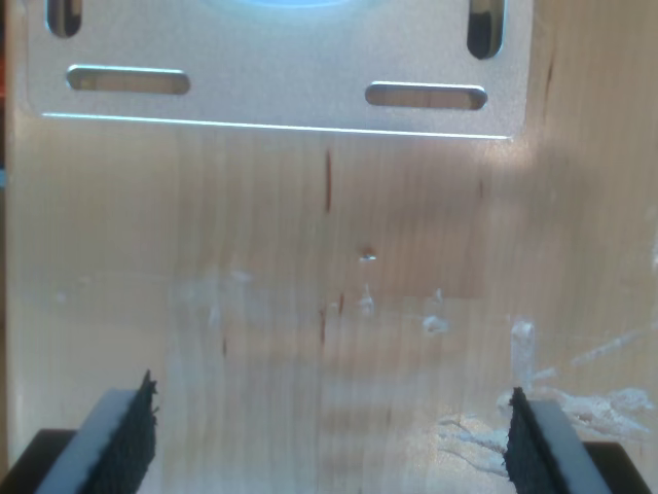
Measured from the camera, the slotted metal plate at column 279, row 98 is sixteen centimetres away.
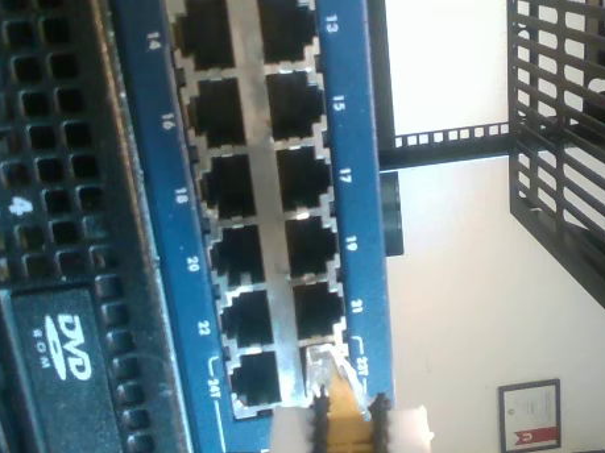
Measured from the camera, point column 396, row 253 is three hundred centimetres away.
